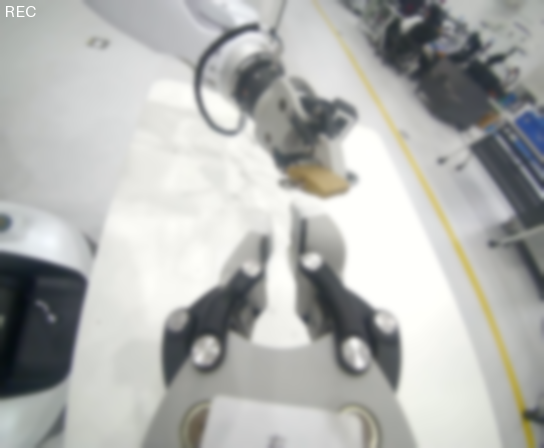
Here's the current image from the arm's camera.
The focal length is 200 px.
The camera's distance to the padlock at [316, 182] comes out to 16 cm.
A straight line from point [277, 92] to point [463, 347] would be 50 cm long.
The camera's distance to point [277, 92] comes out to 19 cm.
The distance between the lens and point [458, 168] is 242 cm.
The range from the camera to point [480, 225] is 194 cm.
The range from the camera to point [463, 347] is 33 cm.
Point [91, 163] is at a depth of 104 cm.
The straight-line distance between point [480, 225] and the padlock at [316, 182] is 274 cm.
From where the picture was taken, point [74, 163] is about 100 cm away.
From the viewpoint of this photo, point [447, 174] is 226 cm away.
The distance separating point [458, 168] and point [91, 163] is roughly 361 cm.
